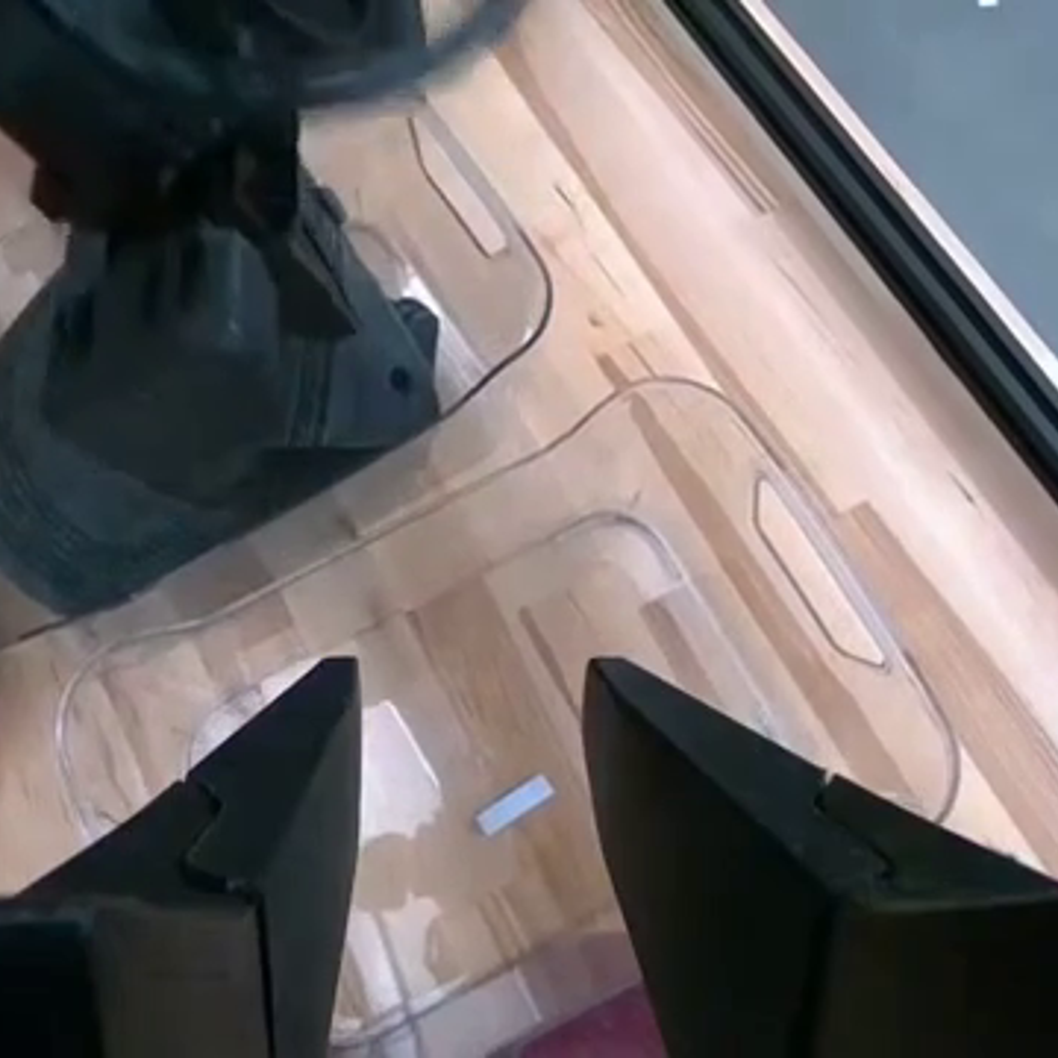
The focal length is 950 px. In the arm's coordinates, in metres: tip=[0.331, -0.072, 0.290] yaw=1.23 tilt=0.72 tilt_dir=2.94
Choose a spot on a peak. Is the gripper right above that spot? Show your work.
Peak: pixel (186, 280)
Spot straight below the gripper: (512, 830)
Offset right in the picture ≈ -0.065 m
Offset up in the picture ≈ 0.104 m
Picture right, in the arm's axes = (cos(yaw), sin(yaw)) = (cos(1.23), sin(1.23)) = (0.334, 0.942)
Picture up, in the arm's axes = (-sin(yaw), cos(yaw)) = (-0.942, 0.334)
Move = offset right × picture right + offset up × picture up = -0.065 × (0.334, 0.942) + 0.104 × (-0.942, 0.334) = (-0.120, -0.026) m
New position = tip + move = (0.331, -0.072) + (-0.120, -0.026) = (0.211, -0.098) m
Length of the move = √((-0.120)² + (-0.026)²) = 0.123 m
Lined up (within 0.02 m)? 0.123 ≥ 0.02, so no
